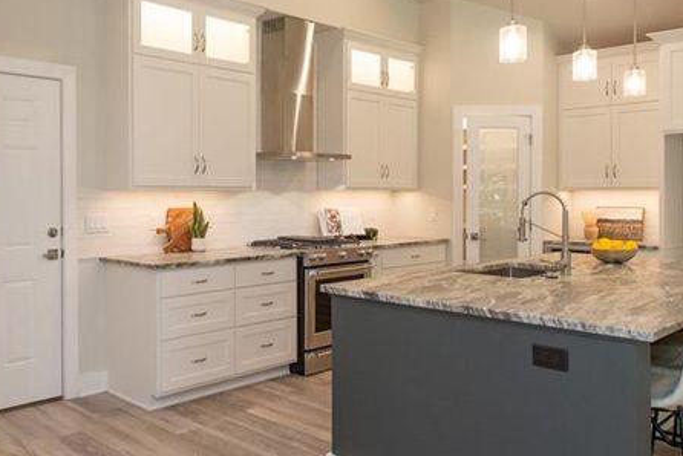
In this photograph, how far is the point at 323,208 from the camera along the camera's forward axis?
5.93 meters

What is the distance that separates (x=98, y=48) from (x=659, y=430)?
3.89 metres

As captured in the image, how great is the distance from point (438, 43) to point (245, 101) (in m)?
2.32

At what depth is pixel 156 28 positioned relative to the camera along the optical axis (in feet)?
14.7

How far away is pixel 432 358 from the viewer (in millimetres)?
2782

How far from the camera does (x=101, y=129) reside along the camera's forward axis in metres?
4.28

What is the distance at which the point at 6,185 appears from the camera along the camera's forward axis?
3.85 metres

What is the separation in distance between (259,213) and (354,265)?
853mm

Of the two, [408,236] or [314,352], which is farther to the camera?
[408,236]

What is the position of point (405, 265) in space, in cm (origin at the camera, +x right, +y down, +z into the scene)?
(52, 31, 592)

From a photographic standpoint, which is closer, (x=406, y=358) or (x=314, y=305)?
(x=406, y=358)

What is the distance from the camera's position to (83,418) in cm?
387

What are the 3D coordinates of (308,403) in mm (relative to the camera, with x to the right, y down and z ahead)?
(-225, 1110, 4348)

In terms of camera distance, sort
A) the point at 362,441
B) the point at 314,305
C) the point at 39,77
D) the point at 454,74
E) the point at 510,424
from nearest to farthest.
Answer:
the point at 510,424 < the point at 362,441 < the point at 39,77 < the point at 314,305 < the point at 454,74

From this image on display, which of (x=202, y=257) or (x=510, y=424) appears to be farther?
(x=202, y=257)

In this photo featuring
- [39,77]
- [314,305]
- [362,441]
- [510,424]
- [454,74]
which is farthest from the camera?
[454,74]

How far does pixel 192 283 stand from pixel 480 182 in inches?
126

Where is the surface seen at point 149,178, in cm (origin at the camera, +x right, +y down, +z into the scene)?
(-125, -32, 425)

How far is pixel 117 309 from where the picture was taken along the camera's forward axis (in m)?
4.28

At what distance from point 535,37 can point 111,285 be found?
4.40 meters

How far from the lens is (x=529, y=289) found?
2984mm

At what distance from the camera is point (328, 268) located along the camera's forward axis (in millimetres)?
5091

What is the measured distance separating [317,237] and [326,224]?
0.35m
